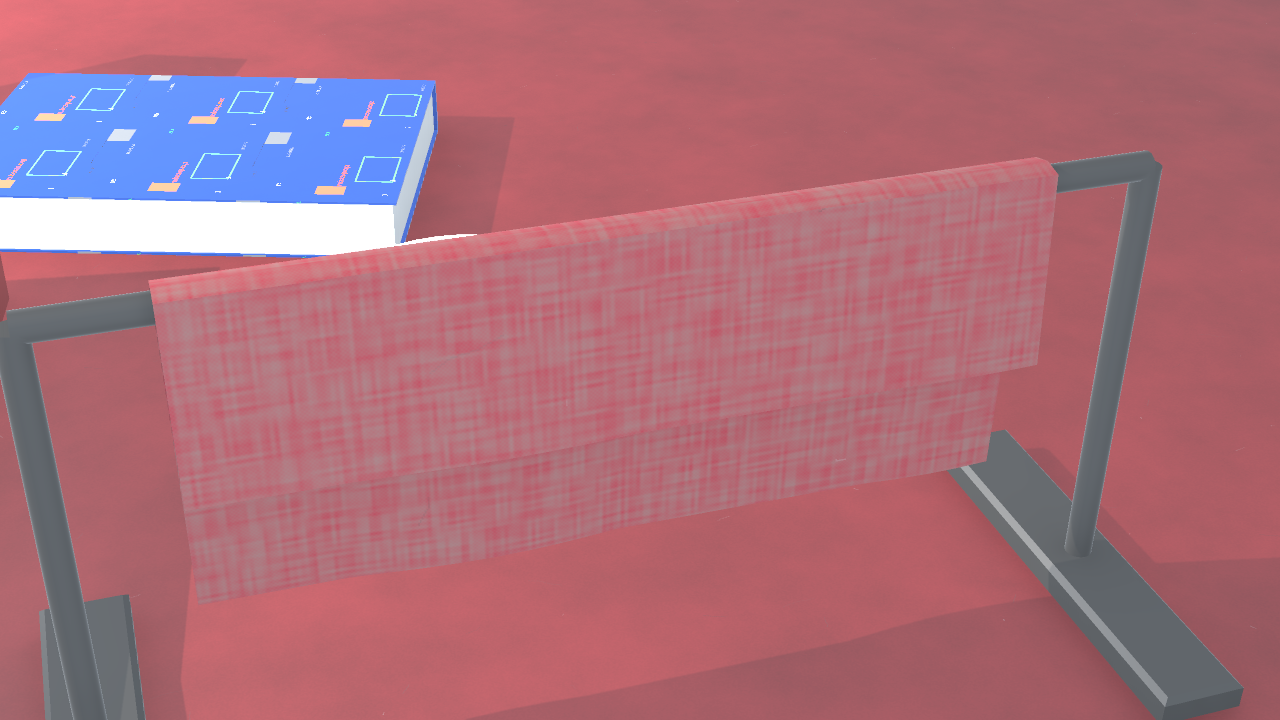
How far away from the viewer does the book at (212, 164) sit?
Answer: The depth at the book at (212, 164) is 0.856 meters.
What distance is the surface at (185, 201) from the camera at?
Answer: Seen from the camera, the surface at (185, 201) lies at a depth of 0.824 meters.
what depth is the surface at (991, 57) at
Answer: From the look of it, the surface at (991, 57) is 1.073 meters from the camera.
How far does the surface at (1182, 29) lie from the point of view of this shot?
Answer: The depth of the surface at (1182, 29) is 1.119 meters.
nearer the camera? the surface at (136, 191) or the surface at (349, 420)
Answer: Checking the surface at (136, 191) against the surface at (349, 420), the one with less depth is the surface at (349, 420).
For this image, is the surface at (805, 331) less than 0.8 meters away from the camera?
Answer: Yes
